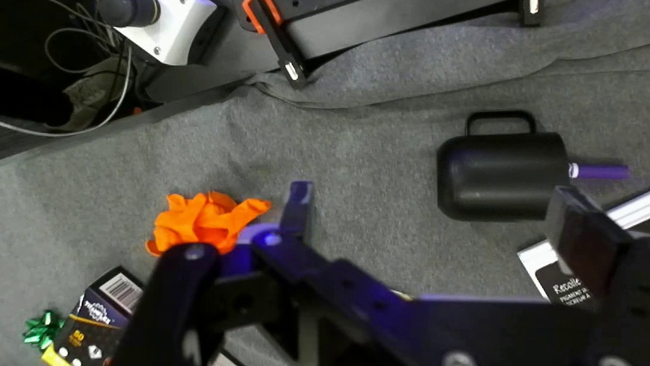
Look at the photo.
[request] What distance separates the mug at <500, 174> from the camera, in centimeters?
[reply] 38 centimeters
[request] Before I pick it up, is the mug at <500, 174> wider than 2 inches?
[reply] yes
